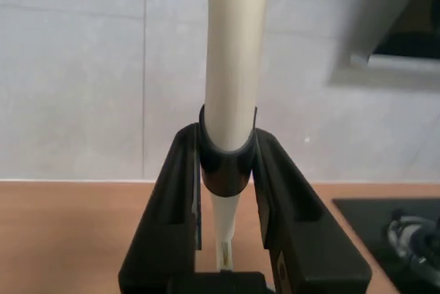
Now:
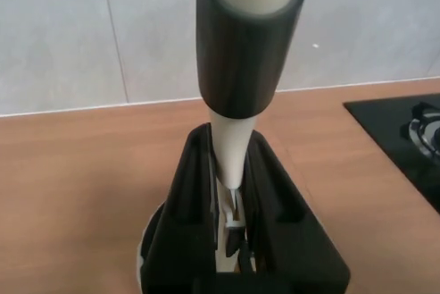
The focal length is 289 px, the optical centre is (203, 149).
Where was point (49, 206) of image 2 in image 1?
[69, 280]
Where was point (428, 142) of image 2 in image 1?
[405, 244]
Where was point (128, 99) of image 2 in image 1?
[143, 177]
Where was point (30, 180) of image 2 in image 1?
[53, 250]
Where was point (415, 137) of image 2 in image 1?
[394, 237]
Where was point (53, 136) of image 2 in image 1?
[76, 208]
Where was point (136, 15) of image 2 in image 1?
[164, 113]
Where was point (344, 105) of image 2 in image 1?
[333, 200]
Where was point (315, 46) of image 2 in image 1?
[309, 148]
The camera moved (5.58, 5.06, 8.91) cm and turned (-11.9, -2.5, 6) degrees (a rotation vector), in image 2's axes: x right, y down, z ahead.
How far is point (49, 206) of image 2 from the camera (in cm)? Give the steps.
Match in image 1: (69, 280)
Lens distortion: small
With the camera's turn undone = (69, 280) rotated by (11.9, 2.5, -6) degrees = (103, 223)
Disparity in x = 103 - 49 = 54 px
Pixels from centre = 103 - 203 = -100 px
Depth = (focal length * move right - pixels from centre * move ahead) / disparity = (289 * 5.58 - (-100) * 8.91) / 54 = (1612.62 - (-891)) / 54 = 2503.62 / 54 = 46.4 cm
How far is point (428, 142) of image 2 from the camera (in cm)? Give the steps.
Match in image 1: (405, 244)
Lens distortion: too large to triangulate
Estimated depth ~ 61.6 cm
